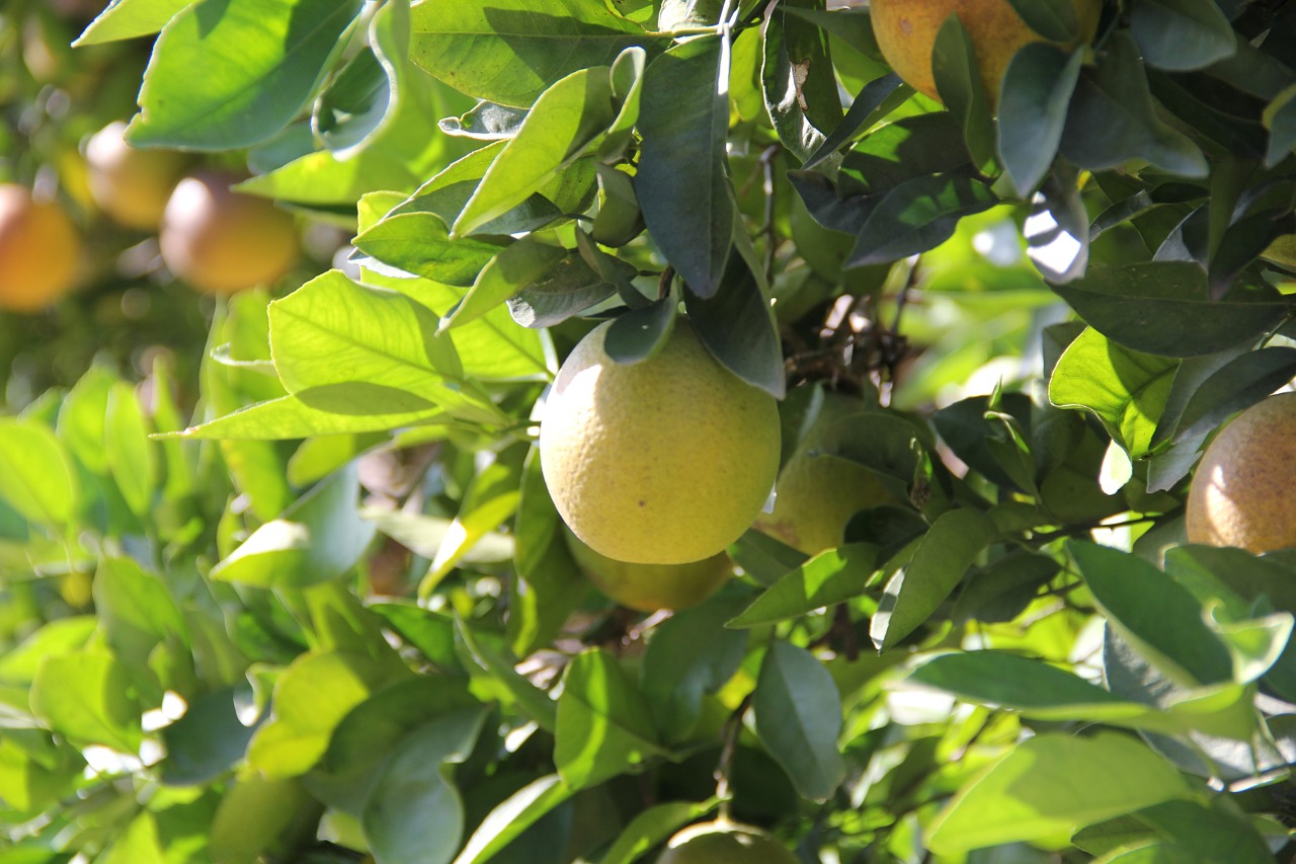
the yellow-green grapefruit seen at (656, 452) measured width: 0.082 m
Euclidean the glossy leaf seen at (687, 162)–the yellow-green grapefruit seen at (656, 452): 0.098 m
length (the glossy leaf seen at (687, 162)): 0.083 m
